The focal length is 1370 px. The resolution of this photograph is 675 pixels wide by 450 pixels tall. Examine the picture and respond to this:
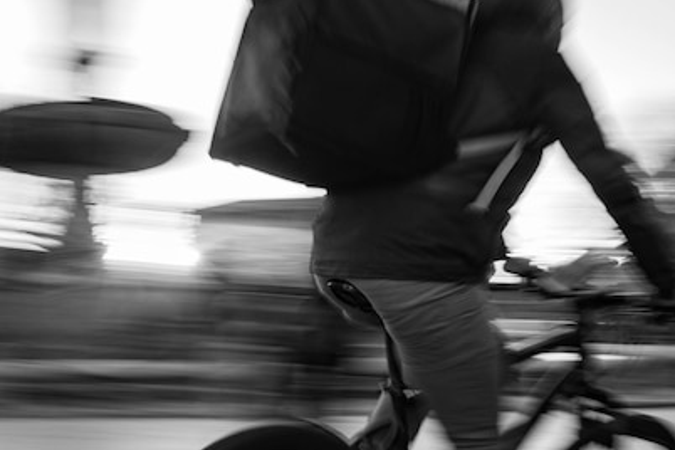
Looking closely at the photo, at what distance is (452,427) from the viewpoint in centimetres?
312

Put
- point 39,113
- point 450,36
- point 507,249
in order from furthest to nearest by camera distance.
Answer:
point 39,113
point 507,249
point 450,36

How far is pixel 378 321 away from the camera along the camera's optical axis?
3179mm

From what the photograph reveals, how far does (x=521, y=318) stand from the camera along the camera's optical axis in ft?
60.8

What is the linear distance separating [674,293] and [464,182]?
665 mm

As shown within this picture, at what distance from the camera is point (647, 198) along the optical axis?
10.3 feet

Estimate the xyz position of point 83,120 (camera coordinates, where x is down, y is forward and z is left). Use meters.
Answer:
(-1.12, 14.56, 2.72)

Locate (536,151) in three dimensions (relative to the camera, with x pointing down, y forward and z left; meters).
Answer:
(-0.16, 3.05, -0.44)

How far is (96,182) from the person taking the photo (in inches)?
620

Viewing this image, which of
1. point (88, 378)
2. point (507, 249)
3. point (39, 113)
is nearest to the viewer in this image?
point (507, 249)

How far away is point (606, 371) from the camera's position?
3635mm

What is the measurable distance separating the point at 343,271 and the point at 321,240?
0.12 meters

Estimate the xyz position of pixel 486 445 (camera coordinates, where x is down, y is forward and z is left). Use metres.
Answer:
(0.50, 3.13, -0.34)

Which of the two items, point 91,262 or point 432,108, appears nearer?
point 432,108

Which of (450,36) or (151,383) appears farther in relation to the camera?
(151,383)

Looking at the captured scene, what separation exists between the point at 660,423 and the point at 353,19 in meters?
1.60

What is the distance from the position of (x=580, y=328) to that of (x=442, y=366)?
0.62 metres

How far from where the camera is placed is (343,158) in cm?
283

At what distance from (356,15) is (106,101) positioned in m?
12.3

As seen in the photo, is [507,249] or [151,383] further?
[151,383]

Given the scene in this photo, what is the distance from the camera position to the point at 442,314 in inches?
118

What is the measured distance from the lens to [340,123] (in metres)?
2.78

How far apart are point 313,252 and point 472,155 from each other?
18.2 inches
